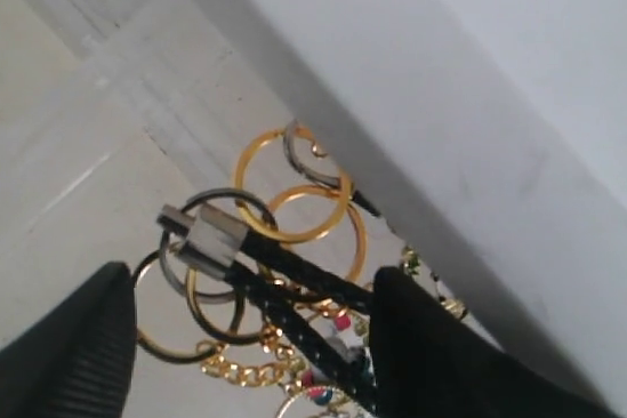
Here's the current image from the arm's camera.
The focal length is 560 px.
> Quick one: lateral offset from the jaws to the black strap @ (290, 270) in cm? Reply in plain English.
0.8 cm to the right or so.
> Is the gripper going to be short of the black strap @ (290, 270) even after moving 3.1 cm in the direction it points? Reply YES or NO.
NO
